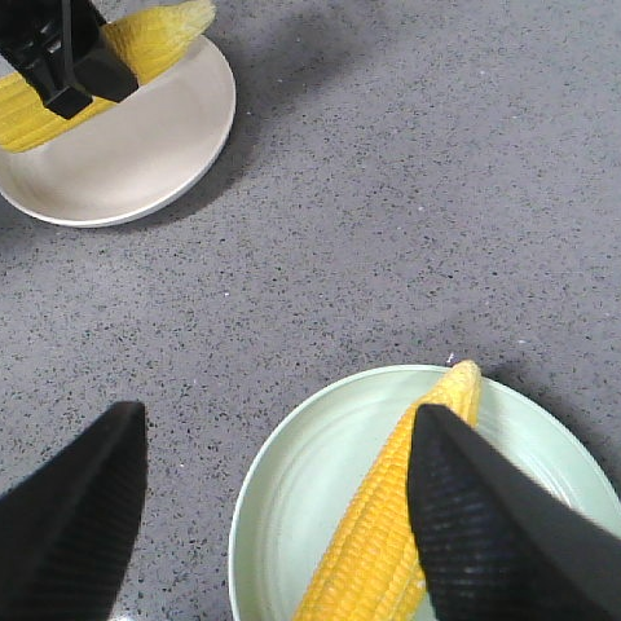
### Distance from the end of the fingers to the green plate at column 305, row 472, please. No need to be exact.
Around 0.24 m, I'd say.

